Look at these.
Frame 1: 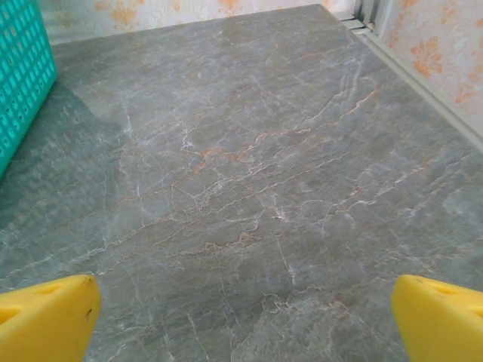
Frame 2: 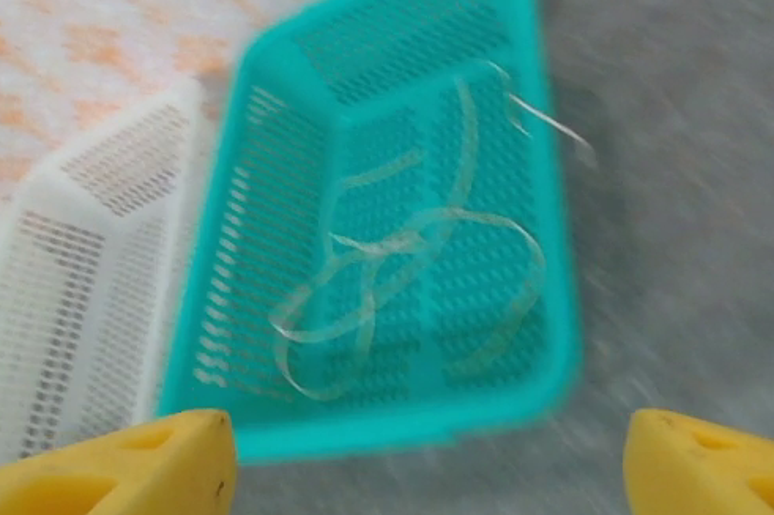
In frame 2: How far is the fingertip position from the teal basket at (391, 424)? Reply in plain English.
It's 20.3 cm.
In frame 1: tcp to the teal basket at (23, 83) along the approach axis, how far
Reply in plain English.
19.6 cm more.
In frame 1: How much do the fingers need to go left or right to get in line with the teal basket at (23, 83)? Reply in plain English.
19.3 cm to the left, roughly.
